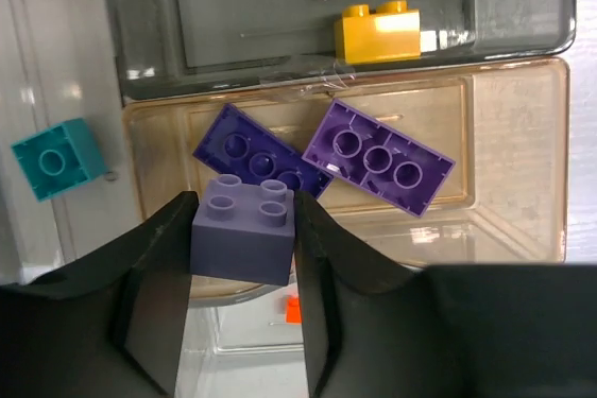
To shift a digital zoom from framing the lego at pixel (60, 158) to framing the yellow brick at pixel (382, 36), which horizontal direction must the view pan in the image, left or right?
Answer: right
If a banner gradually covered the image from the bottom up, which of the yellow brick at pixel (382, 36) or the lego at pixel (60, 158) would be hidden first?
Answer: the lego
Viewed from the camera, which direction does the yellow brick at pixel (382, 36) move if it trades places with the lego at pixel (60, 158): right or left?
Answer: left
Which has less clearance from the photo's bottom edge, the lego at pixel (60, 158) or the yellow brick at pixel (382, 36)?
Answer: the lego
